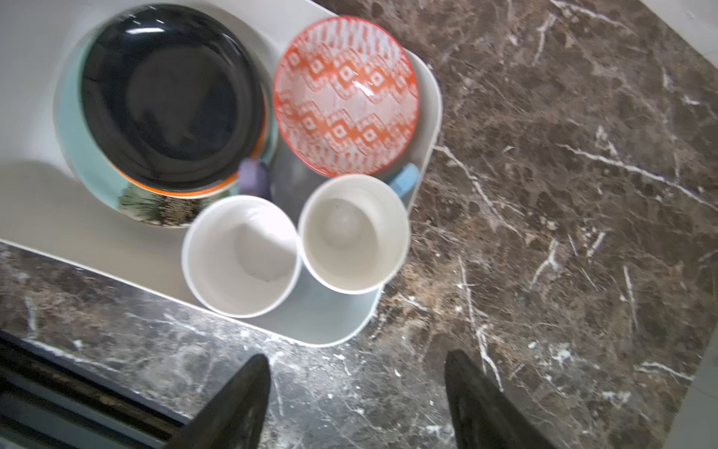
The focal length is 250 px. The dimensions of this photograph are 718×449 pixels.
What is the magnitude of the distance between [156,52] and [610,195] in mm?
543

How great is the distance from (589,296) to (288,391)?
15.76 inches

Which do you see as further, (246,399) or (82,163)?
(82,163)

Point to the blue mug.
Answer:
[352,233]

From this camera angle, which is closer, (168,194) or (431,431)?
(168,194)

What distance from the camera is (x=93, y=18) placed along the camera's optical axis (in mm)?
253

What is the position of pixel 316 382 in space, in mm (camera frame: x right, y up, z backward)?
(-49, -173, -291)

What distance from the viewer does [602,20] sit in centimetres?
33.2

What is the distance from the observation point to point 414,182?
0.206m

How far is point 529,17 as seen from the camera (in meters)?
0.319

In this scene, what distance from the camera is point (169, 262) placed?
0.268 meters

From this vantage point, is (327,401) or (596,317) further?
(596,317)

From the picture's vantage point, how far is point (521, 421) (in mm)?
63

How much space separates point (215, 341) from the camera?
27.7cm

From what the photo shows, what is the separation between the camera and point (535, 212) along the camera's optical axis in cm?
32.4

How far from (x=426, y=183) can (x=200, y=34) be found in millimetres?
262

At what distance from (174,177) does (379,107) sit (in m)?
0.199

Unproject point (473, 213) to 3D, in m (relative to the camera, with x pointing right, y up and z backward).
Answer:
(0.142, 0.011, -0.312)
